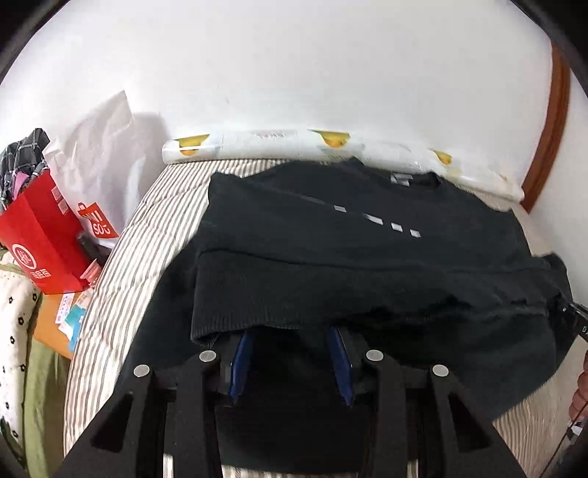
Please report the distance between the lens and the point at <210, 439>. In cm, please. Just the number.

4.2

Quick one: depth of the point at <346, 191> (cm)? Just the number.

26.3

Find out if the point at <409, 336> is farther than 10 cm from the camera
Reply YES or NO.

YES

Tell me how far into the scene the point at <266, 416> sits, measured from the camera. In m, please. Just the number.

0.109

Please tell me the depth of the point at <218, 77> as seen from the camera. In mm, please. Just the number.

280

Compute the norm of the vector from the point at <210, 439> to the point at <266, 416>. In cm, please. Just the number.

8.1

